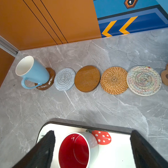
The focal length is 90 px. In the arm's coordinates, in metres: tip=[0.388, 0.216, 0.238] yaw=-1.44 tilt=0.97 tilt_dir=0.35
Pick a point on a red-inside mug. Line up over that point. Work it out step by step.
Red-inside mug: at (74, 151)
Where the gripper would land: (114, 133)
Gap right in the image ≈ -0.122 m
Gap up in the image ≈ -0.044 m
Image right, in the arm's axes = (cos(yaw), sin(yaw)) = (cos(-1.44), sin(-1.44)) = (0.130, -0.991)
Image up, in the arm's axes = (-sin(yaw), cos(yaw)) = (0.991, 0.130)
Move = gap right · image right + gap up · image up = -0.122 · (0.130, -0.991) + (-0.044) · (0.991, 0.130) = (-0.059, 0.115) m
Target = tip + move = (0.388, 0.216) + (-0.059, 0.115) = (0.329, 0.331) m
Distance to move = √((-0.059)² + 0.115²) = 0.129 m
Lined up already (within 0.02 m)? 0.129 ≥ 0.02, so no
